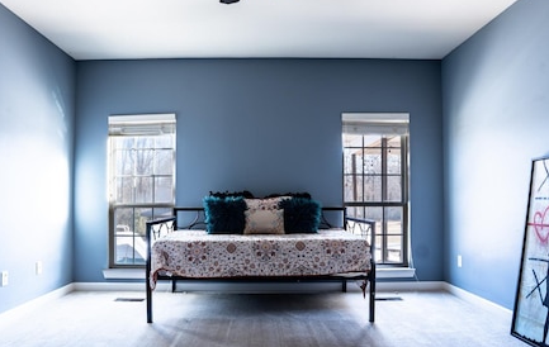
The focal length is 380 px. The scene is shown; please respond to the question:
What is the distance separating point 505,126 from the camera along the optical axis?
3.13 metres

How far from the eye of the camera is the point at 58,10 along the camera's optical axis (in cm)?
300

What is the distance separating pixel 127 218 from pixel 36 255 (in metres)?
0.98

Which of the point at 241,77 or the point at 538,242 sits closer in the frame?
the point at 538,242

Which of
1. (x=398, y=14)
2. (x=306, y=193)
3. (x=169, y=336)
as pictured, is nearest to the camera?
(x=169, y=336)

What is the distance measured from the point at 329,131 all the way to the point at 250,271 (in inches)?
71.5

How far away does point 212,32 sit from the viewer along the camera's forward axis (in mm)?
3393

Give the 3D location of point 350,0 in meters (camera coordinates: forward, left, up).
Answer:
(2.93, -0.55, 1.26)

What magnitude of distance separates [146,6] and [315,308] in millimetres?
2755

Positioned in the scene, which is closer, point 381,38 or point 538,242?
point 538,242

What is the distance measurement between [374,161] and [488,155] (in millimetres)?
1111

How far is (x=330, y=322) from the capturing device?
2.85 metres

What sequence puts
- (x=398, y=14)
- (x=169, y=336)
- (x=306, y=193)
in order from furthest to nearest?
(x=306, y=193) > (x=398, y=14) > (x=169, y=336)

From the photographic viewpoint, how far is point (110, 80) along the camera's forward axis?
13.0 ft

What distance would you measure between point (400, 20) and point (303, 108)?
1172 mm

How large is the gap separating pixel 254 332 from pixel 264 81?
8.11 ft

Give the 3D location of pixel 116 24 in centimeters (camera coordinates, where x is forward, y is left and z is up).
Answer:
(322, 132, 123)

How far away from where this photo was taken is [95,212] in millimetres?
3824

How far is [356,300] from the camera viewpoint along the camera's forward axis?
3.47 metres

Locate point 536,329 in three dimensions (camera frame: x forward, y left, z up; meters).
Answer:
(2.40, -1.63, -0.98)

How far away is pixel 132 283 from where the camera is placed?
376 centimetres

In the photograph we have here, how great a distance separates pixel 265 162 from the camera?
3927 millimetres
